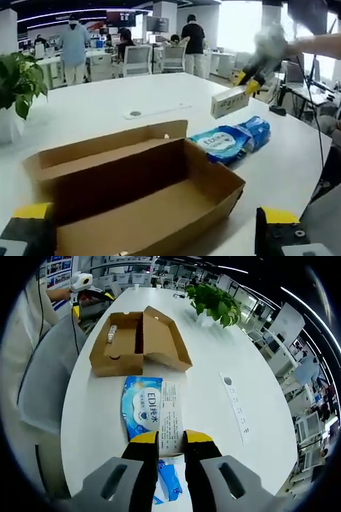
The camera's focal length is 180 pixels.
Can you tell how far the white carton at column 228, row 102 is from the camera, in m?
0.427
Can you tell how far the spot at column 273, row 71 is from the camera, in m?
0.376
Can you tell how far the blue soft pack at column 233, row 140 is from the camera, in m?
0.450
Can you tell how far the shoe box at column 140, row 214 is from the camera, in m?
0.283
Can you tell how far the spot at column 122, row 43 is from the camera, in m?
2.549
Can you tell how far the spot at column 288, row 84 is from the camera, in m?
0.894
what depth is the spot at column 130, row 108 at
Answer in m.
0.698
